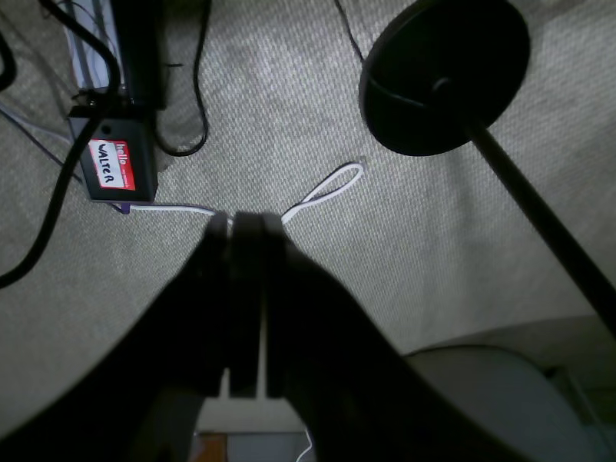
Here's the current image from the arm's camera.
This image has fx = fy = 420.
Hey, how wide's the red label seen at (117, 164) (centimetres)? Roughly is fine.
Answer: 5
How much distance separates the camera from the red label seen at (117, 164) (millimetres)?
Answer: 555
